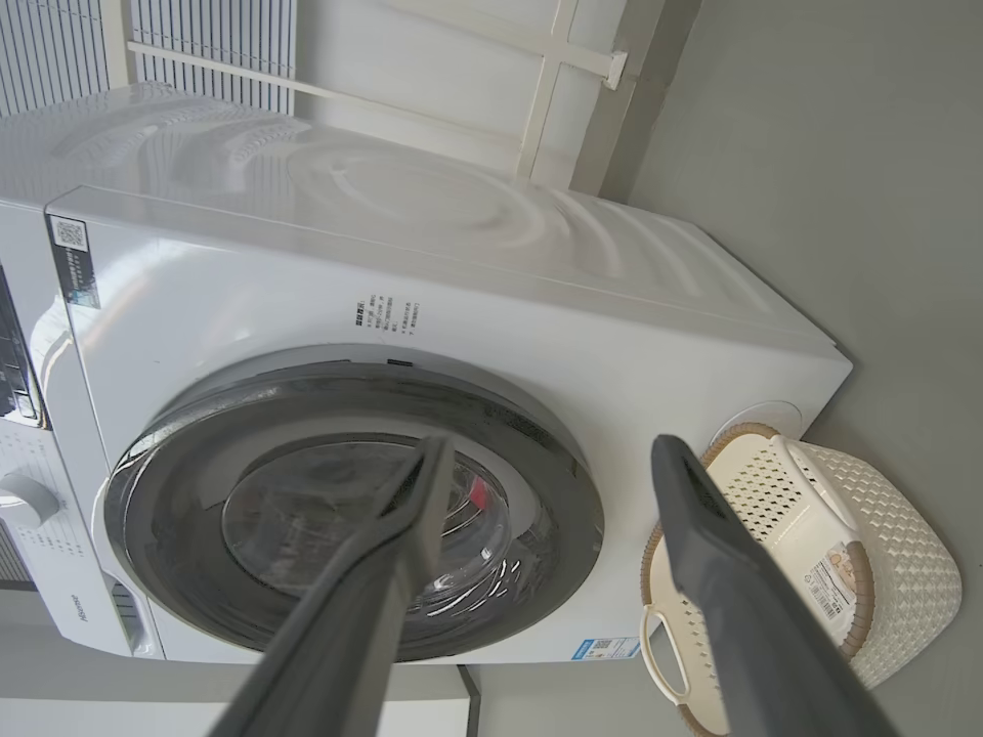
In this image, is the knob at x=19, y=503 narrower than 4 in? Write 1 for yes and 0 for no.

1

